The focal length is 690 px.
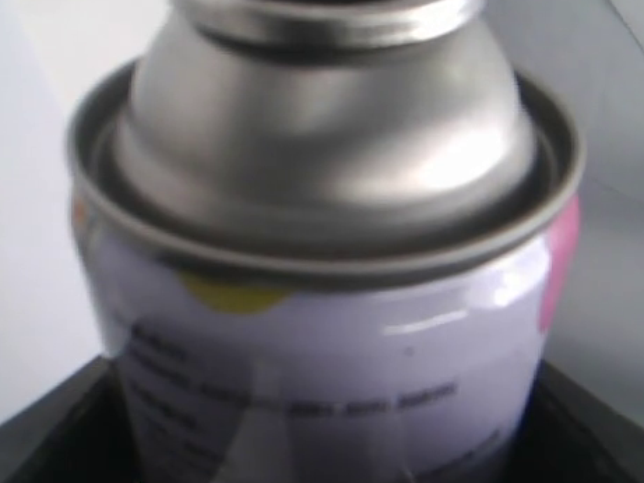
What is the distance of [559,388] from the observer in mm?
103

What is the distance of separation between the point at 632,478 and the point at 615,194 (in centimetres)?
72.8

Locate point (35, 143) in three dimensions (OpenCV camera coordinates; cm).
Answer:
(-9.1, -3.1, 21.7)

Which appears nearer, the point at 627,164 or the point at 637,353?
the point at 627,164

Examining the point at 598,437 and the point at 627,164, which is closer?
the point at 598,437

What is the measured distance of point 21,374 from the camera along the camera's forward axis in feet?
0.680

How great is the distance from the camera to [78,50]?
23.5 cm

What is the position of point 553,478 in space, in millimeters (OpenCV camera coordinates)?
(32, 33, 97)

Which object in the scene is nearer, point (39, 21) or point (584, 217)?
point (39, 21)

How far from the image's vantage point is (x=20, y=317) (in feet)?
0.683

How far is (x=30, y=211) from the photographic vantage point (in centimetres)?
21.4

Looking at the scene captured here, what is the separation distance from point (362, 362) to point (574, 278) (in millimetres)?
809

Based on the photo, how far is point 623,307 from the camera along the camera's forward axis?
2.696 feet

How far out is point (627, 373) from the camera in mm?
862

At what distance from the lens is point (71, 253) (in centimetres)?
22.6

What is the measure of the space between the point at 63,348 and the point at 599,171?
653 mm

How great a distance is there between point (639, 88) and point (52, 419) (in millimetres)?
698
